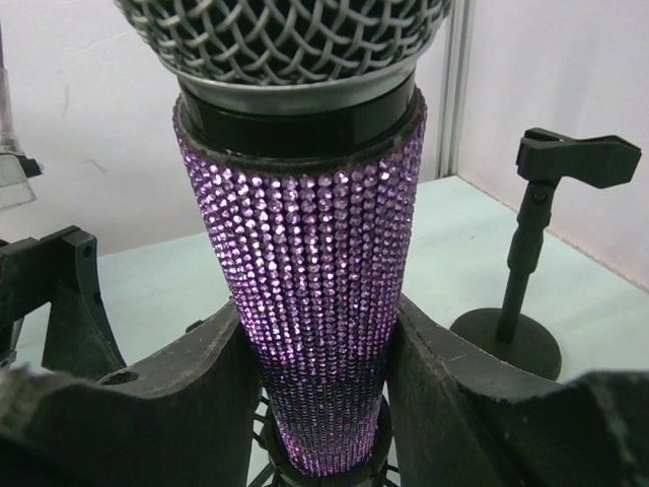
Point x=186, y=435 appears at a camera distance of 64mm.
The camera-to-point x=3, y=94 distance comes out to 217mm.
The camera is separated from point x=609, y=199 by 555mm.
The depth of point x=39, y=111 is 579mm.
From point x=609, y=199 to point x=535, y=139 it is 296mm.
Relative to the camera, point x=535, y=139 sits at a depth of 339mm.
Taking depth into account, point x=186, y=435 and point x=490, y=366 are 54mm apart.
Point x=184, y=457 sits 64mm from the camera.
